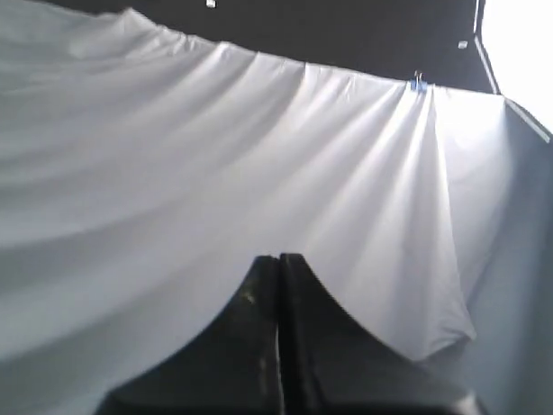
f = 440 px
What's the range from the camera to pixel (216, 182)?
1.17 m
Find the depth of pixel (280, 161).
1.20 m
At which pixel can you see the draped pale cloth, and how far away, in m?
(213, 152), 1.15 m
